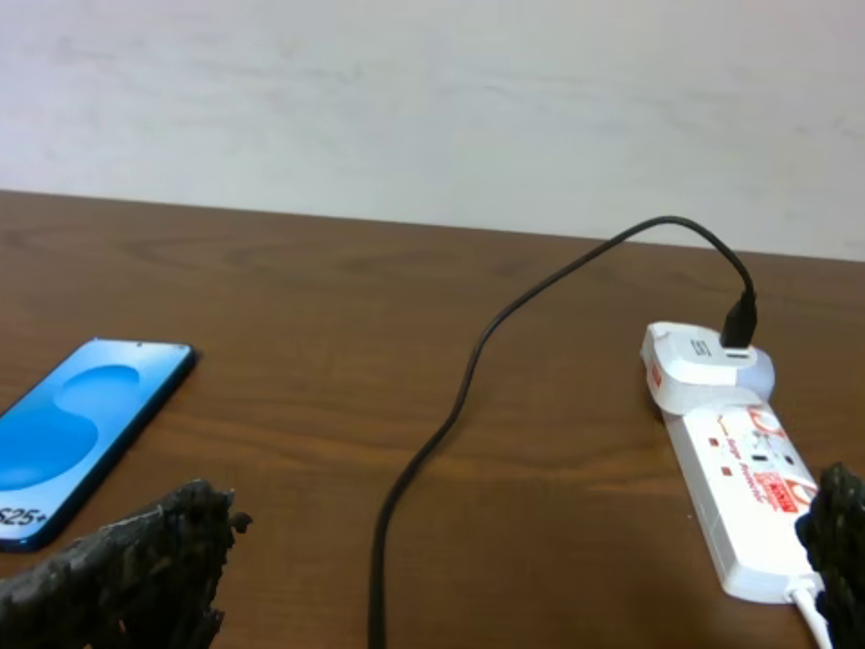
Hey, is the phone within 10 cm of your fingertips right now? no
